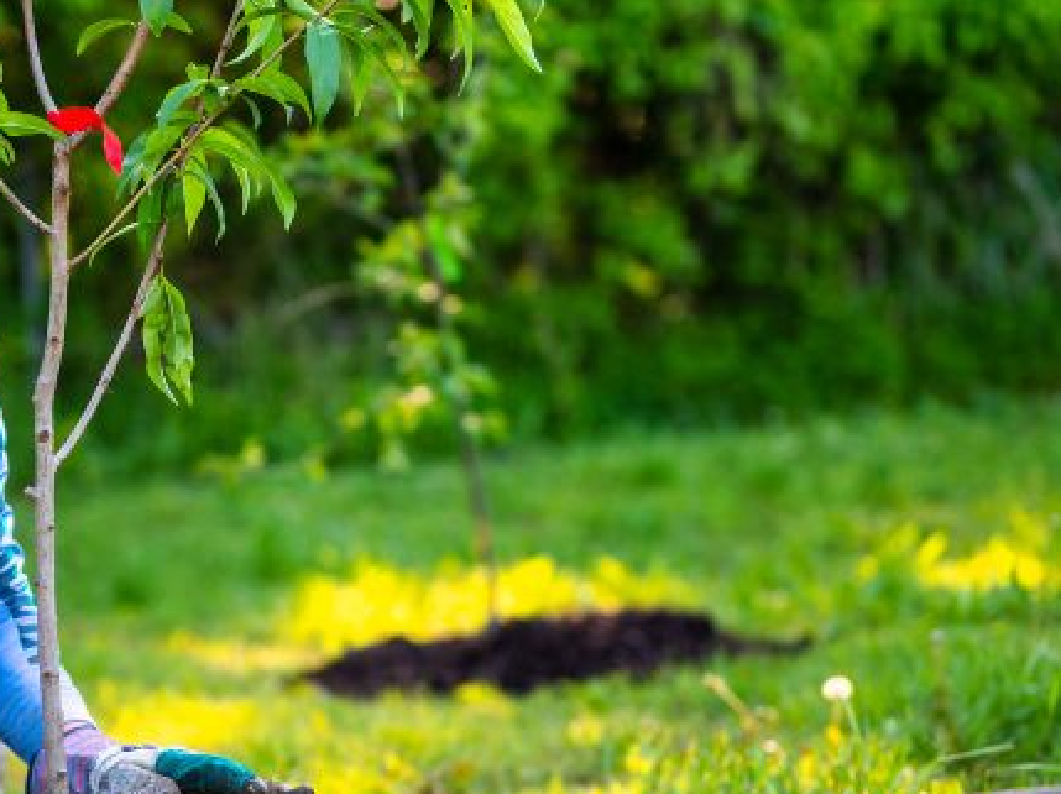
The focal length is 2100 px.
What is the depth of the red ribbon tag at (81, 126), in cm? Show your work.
Edge pixels: (47, 113), (122, 167)
Actual span ≈ 11.1 cm
Span in pixels = √((122 - 47)² + (167 - 113)²) = 92 px
Distance from the camera = focal length × actual span / span in pixels = 2100 × 11.1 / 92 = 253.4 cm
